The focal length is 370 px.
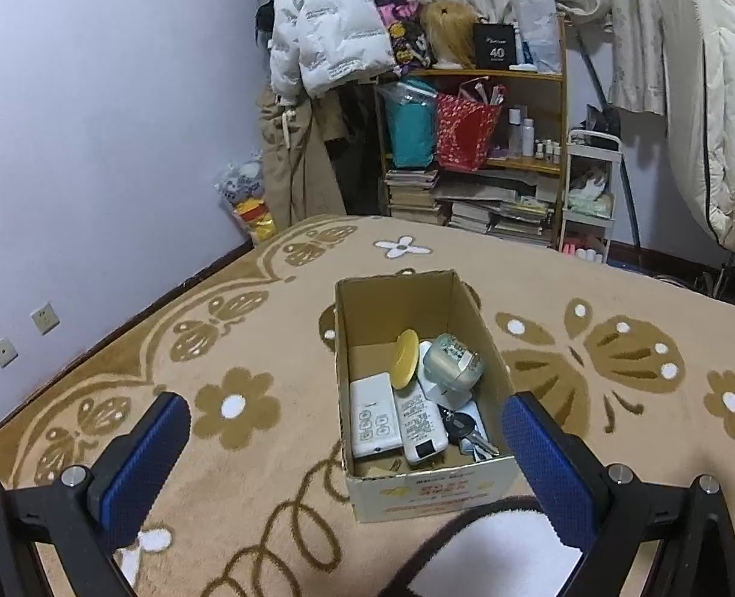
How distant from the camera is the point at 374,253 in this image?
0.691 m

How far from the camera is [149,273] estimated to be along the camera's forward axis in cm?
123.2

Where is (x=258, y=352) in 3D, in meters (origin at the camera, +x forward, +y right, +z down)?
(0.497, -0.150, 0.076)

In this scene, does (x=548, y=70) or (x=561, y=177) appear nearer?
(x=548, y=70)

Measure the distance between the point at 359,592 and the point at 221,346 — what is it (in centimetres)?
38.4

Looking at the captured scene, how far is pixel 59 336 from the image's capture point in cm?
95.8

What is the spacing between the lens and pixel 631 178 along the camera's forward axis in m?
1.160

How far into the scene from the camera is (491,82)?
0.994 m

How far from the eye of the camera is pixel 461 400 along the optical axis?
0.363 meters

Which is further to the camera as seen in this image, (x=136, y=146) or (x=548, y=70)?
(x=136, y=146)

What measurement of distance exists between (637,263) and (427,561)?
1574 mm

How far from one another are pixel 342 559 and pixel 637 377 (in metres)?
0.415

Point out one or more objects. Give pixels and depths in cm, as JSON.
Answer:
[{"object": "wooden shelf", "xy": [527, 165], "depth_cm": 114.5}, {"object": "white power strip", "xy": [374, 417], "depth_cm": 36.5}, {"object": "yellow lid", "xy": [407, 358], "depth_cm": 37.1}, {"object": "round silvery tin", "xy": [452, 365], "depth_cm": 32.6}, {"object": "tan flowered blanket", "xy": [256, 316], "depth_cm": 56.4}, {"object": "white remote", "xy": [419, 425], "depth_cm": 33.2}]

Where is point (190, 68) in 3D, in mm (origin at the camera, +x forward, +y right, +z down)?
(1121, -676, -894)

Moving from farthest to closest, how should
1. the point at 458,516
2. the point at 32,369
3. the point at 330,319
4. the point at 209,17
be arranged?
the point at 209,17 → the point at 32,369 → the point at 330,319 → the point at 458,516

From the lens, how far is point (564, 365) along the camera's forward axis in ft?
1.421

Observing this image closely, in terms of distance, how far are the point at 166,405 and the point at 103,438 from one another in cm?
41.8

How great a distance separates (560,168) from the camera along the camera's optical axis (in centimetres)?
108.9
